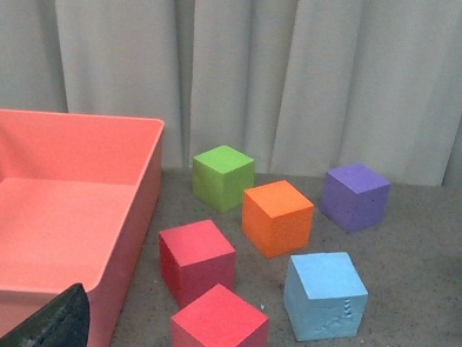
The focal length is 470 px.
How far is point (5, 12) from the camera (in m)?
0.607
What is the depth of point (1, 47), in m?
0.628
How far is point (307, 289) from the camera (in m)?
0.424
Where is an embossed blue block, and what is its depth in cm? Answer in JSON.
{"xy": [326, 294], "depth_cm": 42.2}
